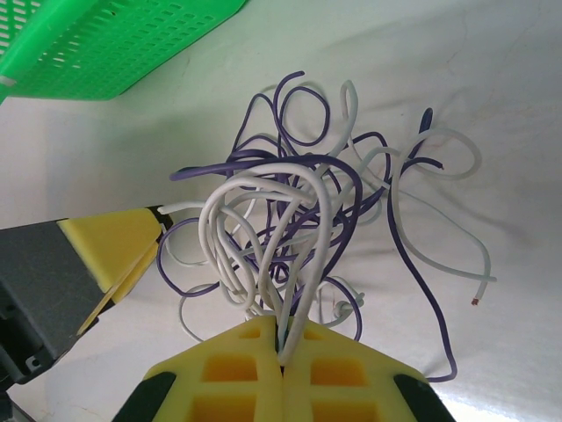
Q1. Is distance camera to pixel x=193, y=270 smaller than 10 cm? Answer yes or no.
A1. No.

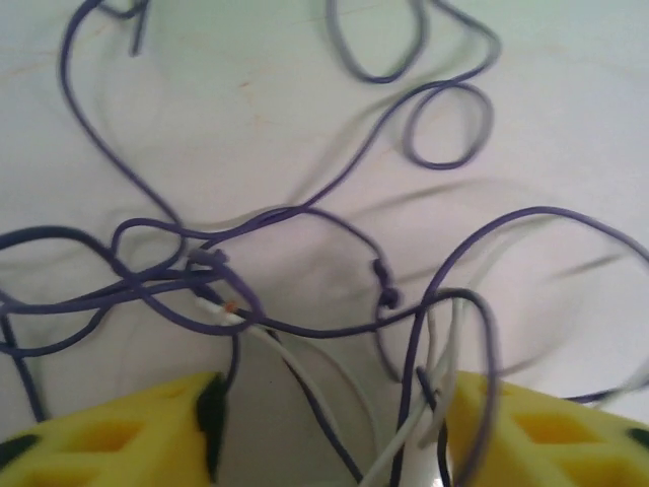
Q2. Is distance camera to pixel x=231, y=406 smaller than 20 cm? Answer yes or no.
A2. Yes.

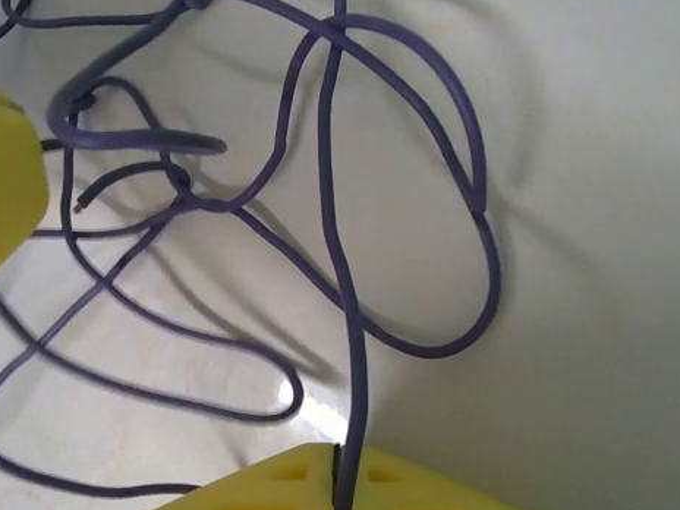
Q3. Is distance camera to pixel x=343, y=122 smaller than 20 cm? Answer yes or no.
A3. Yes.

